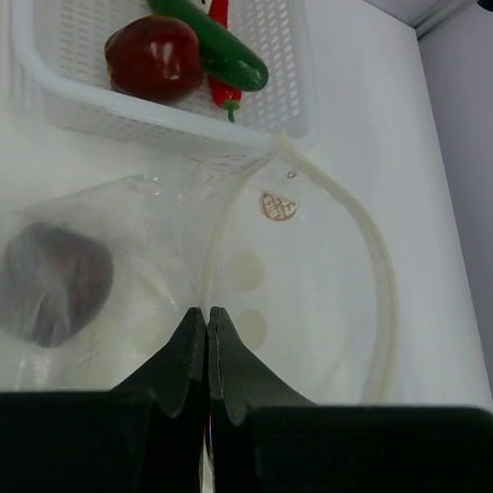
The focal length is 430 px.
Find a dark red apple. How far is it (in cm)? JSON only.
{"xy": [153, 60], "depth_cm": 35.5}
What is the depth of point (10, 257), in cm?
33.3
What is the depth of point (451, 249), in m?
0.645
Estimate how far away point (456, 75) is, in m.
0.729
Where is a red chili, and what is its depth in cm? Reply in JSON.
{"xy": [226, 96], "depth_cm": 44.6}
